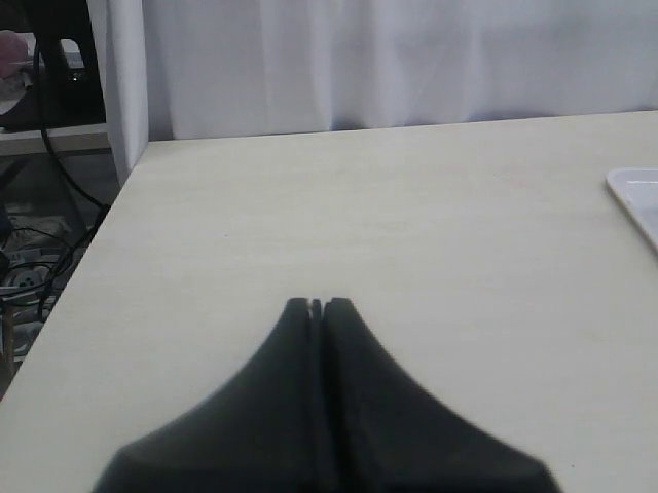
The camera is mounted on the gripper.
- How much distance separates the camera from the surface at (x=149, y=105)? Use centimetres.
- The surface at (x=149, y=105) sits about 65.8 cm away.
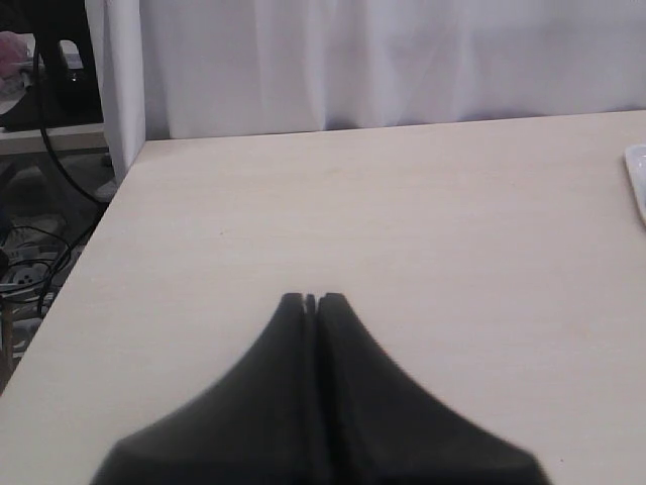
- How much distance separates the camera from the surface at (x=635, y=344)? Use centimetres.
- The surface at (x=635, y=344) sits about 34.7 cm away.
